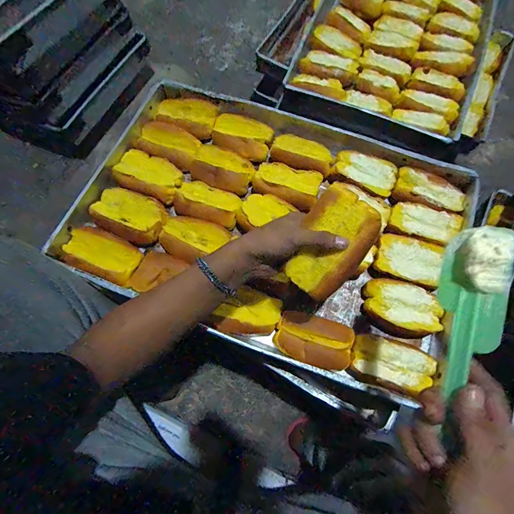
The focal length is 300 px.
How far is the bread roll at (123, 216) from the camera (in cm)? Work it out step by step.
Edges: (89, 205), (158, 239)
Actual span ≈ 13.0 cm
Span in pixels = √((158 − 89)² + (239 − 205)²) = 77 px
Depth = focal length × actual span ÷ span in pixels = 300 × 13.0 ÷ 77 = 50.6 cm
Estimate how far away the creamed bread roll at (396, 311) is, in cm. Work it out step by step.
Edges: (360, 296), (443, 315)
Actual span ≈ 13.2 cm
Span in pixels = √((443 − 360)² + (315 − 296)²) = 85 px
Depth = focal length × actual span ÷ span in pixels = 300 × 13.2 ÷ 85 = 46.6 cm
